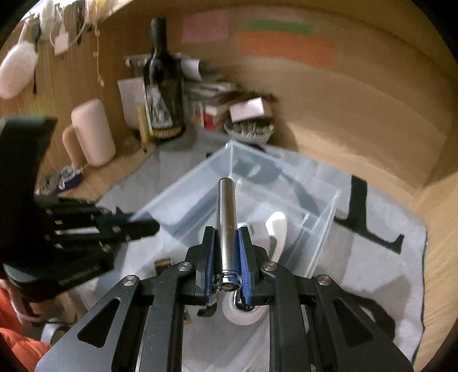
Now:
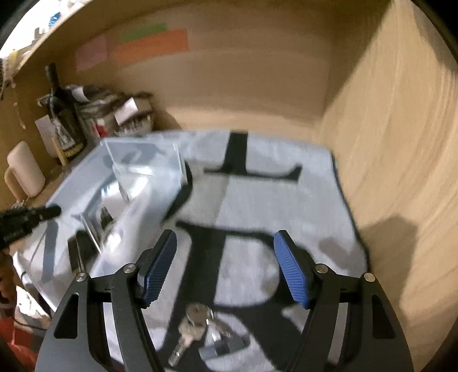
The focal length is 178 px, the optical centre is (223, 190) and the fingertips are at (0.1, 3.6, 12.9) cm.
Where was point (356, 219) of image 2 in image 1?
[425, 300]
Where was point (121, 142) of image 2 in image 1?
[248, 150]
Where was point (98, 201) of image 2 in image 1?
[204, 217]
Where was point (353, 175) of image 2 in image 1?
[436, 262]
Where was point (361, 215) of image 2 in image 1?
[430, 299]
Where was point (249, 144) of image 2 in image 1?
[369, 198]
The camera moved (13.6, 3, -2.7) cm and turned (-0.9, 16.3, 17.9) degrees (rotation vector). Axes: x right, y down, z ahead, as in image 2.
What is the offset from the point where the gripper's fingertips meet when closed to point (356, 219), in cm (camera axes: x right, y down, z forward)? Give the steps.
In image 1: (425, 300)
Lens distortion: too large to triangulate
Estimated depth ≈ 20.7 cm
Right of the camera ≈ 19.7 cm
Down from the camera ≈ 4.3 cm
Offset = (right, down, depth) - fingertips = (19.7, 4.3, 20.7) - (0.1, 3.6, 12.9) = (19.6, 0.7, 7.8) cm
If I closed now, would that point be between the fingertips? no
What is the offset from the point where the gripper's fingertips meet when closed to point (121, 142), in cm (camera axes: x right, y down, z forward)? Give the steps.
In image 1: (248, 150)
Lens distortion: too large to triangulate
Estimated depth ≈ 25.4 cm
Right of the camera ≈ -17.2 cm
Down from the camera ≈ -8.0 cm
Offset = (right, down, depth) - fingertips = (-17.2, -8.0, 25.4) - (0.1, 3.6, 12.9) = (-17.3, -11.6, 12.5) cm
If I closed now, would that point be between the fingertips? no
